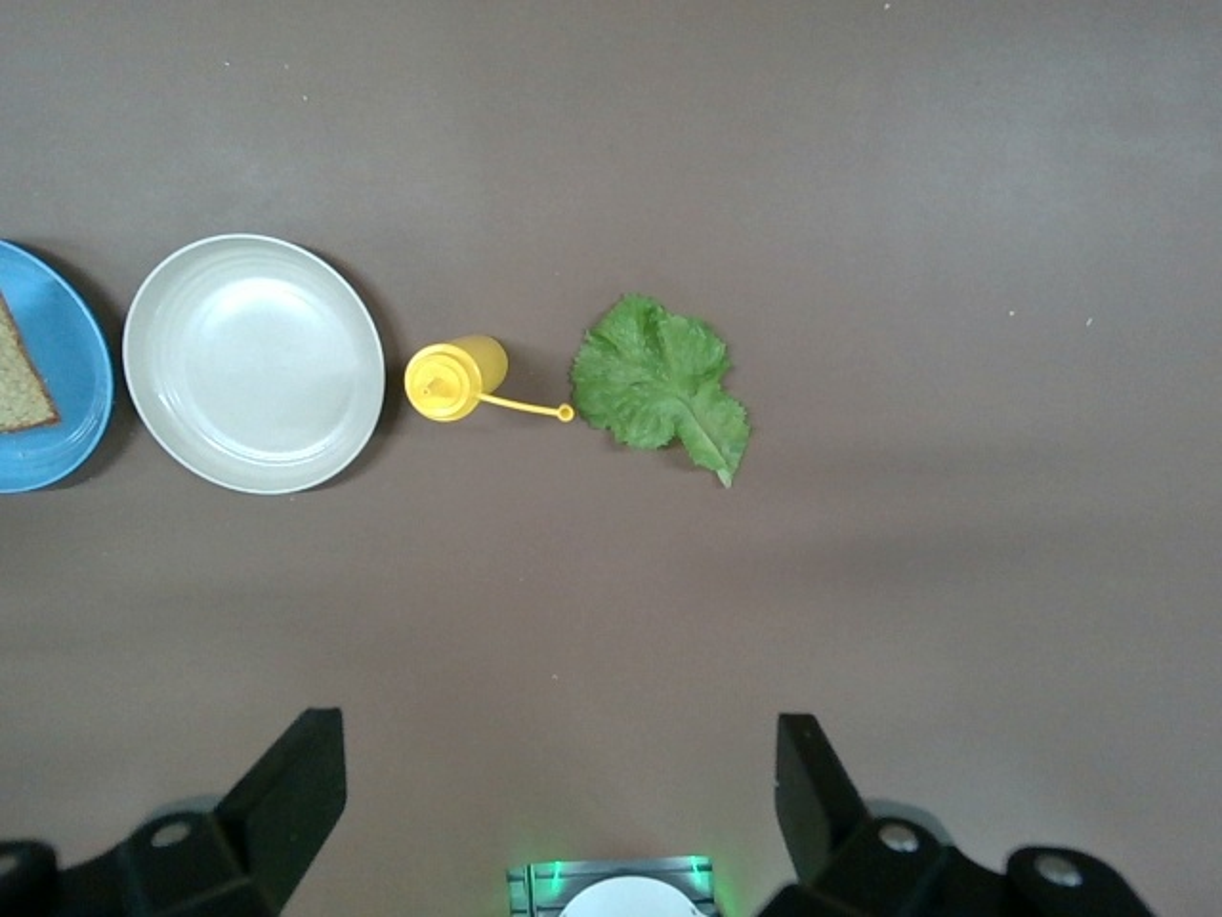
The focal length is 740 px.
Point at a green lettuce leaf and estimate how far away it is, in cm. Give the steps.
Position in the image: (652, 367)
Opposite edges: (580, 346), (745, 419)
Span in the image = sqrt((745 - 580)**2 + (419 - 346)**2) = 180 px
Physical span ~ 14.3 cm
Depth = focal length * physical span / span in the image = 740 * 14.3 / 180 = 58.8 cm
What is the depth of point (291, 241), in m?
0.566
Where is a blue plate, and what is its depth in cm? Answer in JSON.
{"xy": [62, 335], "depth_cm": 55.9}
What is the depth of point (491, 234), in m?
0.566
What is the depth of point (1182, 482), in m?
0.626
